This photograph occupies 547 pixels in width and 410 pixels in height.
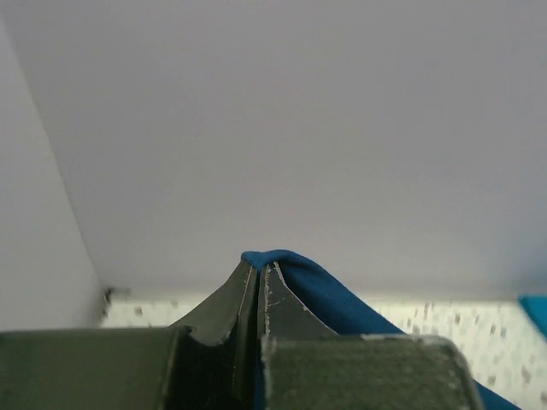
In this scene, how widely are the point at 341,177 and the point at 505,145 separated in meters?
0.282

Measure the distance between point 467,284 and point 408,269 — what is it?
0.546 feet

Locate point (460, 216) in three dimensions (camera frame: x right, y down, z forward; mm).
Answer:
(357, 17, 652)

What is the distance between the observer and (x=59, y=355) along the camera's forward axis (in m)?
0.032

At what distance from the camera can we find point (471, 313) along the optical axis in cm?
74.7

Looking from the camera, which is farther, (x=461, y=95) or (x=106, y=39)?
(x=461, y=95)

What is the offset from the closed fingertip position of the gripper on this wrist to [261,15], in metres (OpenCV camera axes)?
(-0.014, -0.273, 0.280)

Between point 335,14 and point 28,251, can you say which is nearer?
point 335,14

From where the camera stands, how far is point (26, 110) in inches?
18.66

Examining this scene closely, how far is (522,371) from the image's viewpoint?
2.130 ft

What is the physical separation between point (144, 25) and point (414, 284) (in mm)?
730

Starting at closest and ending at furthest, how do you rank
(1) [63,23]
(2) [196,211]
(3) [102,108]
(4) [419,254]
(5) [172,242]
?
(1) [63,23] → (3) [102,108] → (2) [196,211] → (5) [172,242] → (4) [419,254]

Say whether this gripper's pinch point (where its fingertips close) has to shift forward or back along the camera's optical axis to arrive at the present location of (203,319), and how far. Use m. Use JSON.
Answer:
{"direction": "back", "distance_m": 0.069}

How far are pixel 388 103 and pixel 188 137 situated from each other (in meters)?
0.316

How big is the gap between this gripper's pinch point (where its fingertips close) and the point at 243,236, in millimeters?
515

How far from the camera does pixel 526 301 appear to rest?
76.1 cm

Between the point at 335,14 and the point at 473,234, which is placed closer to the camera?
the point at 335,14

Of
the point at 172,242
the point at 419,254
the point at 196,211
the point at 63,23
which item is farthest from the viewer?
the point at 419,254

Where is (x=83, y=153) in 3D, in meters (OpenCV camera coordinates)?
(-0.318, -0.088, 0.536)

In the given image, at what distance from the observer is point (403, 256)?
0.714m

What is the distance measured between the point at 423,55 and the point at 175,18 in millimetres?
341

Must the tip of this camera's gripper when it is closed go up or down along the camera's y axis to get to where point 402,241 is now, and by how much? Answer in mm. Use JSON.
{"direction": "down", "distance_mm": 45}

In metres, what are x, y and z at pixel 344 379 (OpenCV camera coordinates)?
(0.006, 0.016, 0.031)

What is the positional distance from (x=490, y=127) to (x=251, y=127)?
0.388 m

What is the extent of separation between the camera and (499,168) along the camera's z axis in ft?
1.929

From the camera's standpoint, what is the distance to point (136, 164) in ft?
1.811

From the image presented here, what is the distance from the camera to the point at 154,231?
64.2 cm
